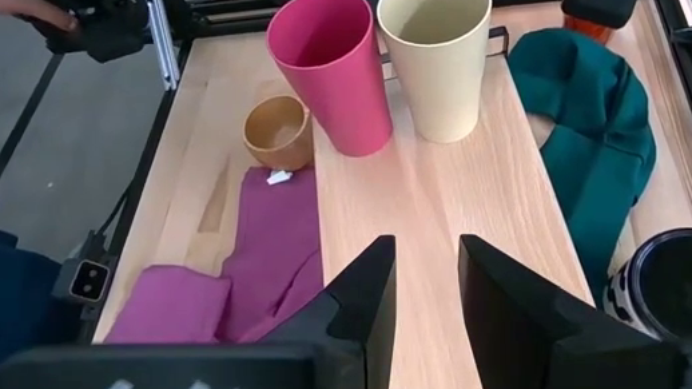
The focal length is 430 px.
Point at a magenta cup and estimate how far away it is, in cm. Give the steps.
Location: (321, 32)
Opposite edges: (289, 81), (381, 65)
Apparent size = sqrt((381 - 289)**2 + (81 - 65)**2) = 93 px
True size ~ 6.7 cm
Distance from the camera = focal length * true size / apparent size = 430 * 6.7 / 93 = 31.0 cm
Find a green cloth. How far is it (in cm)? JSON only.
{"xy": [579, 86], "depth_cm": 51.8}
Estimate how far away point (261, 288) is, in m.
0.49
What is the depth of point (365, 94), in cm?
32.2
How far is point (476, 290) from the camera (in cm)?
8.9
